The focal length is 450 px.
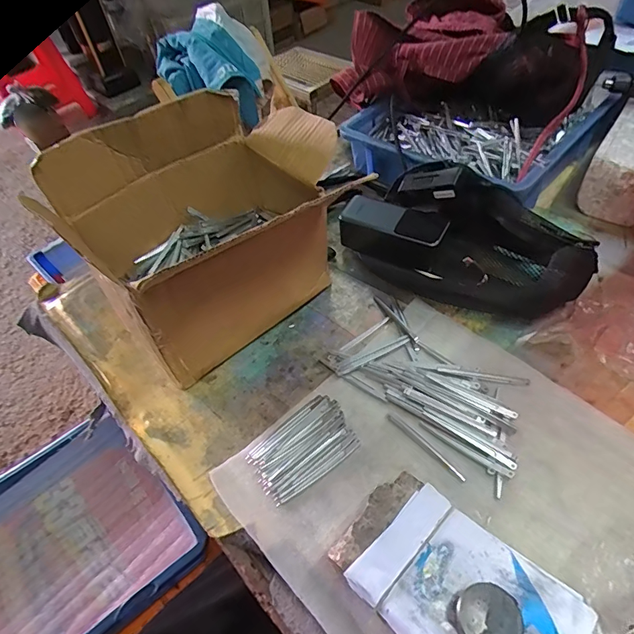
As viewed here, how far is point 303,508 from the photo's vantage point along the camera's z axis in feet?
1.270

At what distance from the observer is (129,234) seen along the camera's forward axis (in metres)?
0.531

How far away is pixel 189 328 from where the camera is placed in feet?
1.367

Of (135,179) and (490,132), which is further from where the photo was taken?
(490,132)

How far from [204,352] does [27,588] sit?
445 mm

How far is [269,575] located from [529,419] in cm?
26.5

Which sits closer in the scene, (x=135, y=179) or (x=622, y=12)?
(x=135, y=179)

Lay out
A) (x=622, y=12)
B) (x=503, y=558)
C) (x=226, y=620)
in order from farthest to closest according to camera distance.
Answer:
(x=622, y=12)
(x=226, y=620)
(x=503, y=558)

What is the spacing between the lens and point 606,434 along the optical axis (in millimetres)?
399

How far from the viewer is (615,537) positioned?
347 mm

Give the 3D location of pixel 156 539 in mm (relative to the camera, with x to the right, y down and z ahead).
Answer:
(-226, 313, 631)

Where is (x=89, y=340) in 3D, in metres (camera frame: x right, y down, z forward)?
(-0.266, 0.028, 0.524)

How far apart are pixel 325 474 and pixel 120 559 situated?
0.398 metres

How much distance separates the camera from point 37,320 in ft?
1.892

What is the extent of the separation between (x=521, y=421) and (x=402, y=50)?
0.489 meters

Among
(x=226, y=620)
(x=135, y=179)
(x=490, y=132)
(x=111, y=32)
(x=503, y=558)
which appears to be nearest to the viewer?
(x=503, y=558)

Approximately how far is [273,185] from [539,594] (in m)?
0.472

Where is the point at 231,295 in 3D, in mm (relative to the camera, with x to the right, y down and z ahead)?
(-80, -20, 419)

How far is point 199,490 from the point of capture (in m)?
0.404

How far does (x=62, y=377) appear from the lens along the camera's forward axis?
110.3cm

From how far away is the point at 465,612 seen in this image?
28.0 centimetres

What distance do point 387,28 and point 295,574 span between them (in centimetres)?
67.6

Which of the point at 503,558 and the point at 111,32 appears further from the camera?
the point at 111,32
